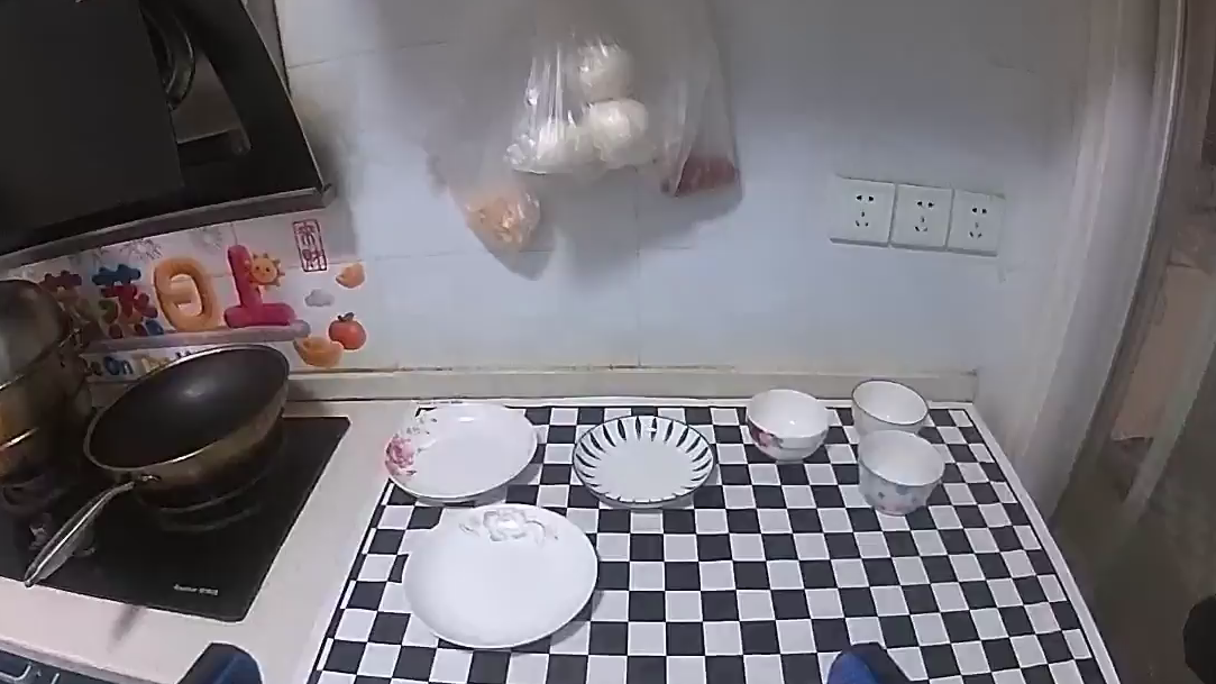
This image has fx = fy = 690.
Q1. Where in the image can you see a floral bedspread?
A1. floral bedspread not found

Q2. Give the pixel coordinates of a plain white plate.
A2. (501, 591)

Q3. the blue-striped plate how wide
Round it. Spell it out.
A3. nineteen centimetres

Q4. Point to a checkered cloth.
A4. (718, 639)

